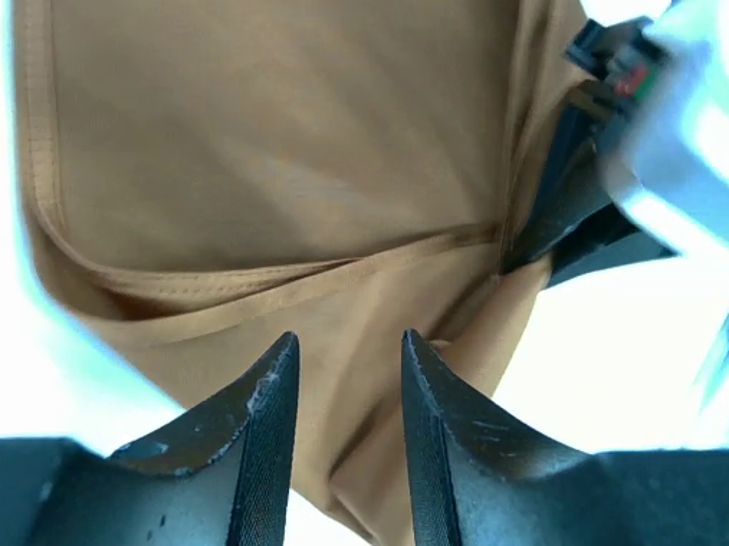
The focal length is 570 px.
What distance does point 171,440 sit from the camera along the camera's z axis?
8.0 cm

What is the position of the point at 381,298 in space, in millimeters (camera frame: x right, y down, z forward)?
(7, 10, 230)

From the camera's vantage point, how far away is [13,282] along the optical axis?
169 millimetres

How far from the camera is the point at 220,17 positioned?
202 mm

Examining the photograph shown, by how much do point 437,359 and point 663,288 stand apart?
0.25m

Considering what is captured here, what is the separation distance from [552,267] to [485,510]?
0.20 m

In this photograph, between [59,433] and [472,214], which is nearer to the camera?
[59,433]

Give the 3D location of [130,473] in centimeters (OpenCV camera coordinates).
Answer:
(-1.8, 1.5, 4.2)

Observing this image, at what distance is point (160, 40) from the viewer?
0.19 meters

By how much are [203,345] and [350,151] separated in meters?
0.09

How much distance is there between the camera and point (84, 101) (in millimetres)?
181

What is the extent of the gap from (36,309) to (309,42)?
0.14 meters

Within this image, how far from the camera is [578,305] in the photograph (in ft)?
0.95

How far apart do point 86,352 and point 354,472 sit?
0.11m

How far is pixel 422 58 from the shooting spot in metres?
0.25

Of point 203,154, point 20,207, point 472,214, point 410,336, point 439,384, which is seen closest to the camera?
point 439,384

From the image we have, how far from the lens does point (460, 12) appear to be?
0.841 ft

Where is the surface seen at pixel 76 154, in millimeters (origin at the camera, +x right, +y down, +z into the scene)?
(-94, -39, 181)

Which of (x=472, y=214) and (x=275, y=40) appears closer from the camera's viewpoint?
(x=275, y=40)

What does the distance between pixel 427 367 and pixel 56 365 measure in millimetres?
124

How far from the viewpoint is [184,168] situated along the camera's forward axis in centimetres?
19.5

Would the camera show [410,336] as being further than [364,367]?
No

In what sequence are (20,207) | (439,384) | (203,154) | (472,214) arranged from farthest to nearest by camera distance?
(472,214), (203,154), (20,207), (439,384)
